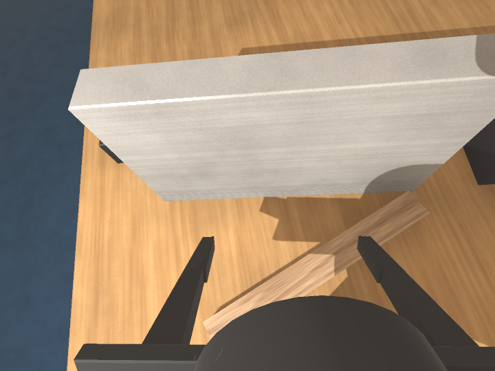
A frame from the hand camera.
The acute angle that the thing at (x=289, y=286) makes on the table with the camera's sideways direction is 31°.
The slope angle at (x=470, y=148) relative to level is 90°.
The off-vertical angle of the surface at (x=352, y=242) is 90°.
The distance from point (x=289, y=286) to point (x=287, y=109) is 10.7 cm.
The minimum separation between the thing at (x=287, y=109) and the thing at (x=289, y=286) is 0.4 cm.
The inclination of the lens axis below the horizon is 65°.
